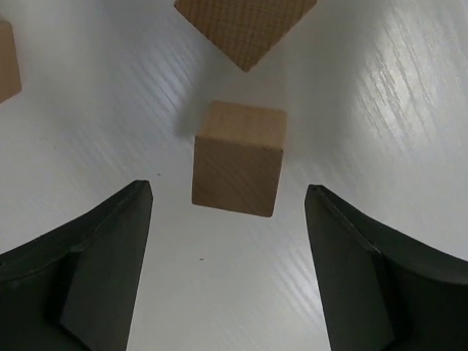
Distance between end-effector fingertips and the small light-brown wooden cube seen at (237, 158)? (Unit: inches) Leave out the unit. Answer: 0.8
